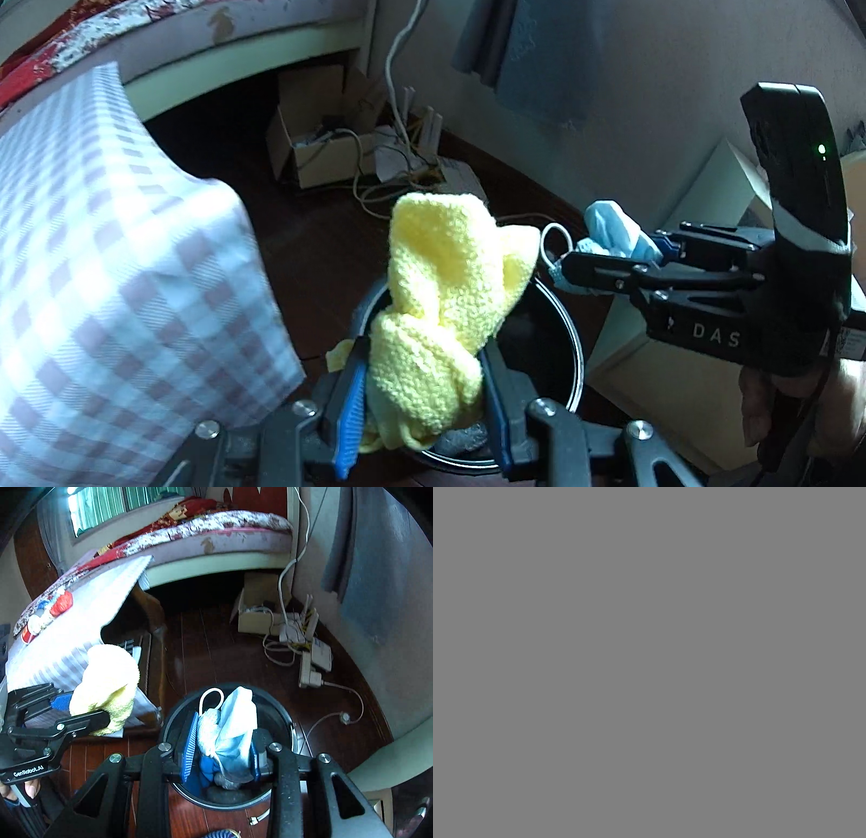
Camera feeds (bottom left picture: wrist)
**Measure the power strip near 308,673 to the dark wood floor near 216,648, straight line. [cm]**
40.0 centimetres

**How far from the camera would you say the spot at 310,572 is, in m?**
0.619 metres

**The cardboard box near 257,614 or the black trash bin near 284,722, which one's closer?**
The black trash bin

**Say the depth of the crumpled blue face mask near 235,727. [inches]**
3.3 inches

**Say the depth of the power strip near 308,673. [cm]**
53.9 centimetres

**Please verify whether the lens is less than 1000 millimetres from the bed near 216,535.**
Yep

